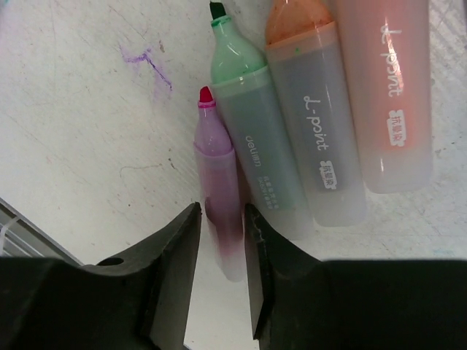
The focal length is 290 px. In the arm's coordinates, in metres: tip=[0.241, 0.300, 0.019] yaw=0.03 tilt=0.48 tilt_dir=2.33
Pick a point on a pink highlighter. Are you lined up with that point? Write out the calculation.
Pink highlighter: pixel (214, 152)
Where the gripper would land: (221, 211)
Error right in the picture ≈ 0.003 m
Error up in the picture ≈ 0.041 m
Picture right, in the arm's axes = (cos(yaw), sin(yaw)) = (cos(0.03), sin(0.03)) = (1.000, 0.030)
Picture up, in the arm's axes = (-sin(yaw), cos(yaw)) = (-0.030, 1.000)
Move = error right × picture right + error up × picture up = 0.003 × (1.000, 0.030) + 0.041 × (-0.030, 1.000) = (0.002, 0.041) m
New position = tip + move = (0.241, 0.300) + (0.002, 0.041) = (0.243, 0.341) m
Length of the move = √(0.002² + 0.041²) = 0.041 m
Lined up (within 0.02 m)? 0.041 ≥ 0.02, so no
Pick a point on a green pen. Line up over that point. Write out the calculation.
Green pen: pixel (244, 90)
Where the gripper would land: (221, 211)
Error right in the picture ≈ 0.014 m
Error up in the picture ≈ 0.066 m
Picture right, in the arm's axes = (cos(yaw), sin(yaw)) = (cos(0.03), sin(0.03)) = (1.000, 0.030)
Picture up, in the arm's axes = (-sin(yaw), cos(yaw)) = (-0.030, 1.000)
Move = error right × picture right + error up × picture up = 0.014 × (1.000, 0.030) + 0.066 × (-0.030, 1.000) = (0.012, 0.066) m
New position = tip + move = (0.241, 0.300) + (0.012, 0.066) = (0.253, 0.366) m
Length of the move = √(0.012² + 0.066²) = 0.067 m
Already lined up (within 0.02 m)? 0.067 ≥ 0.02, so no
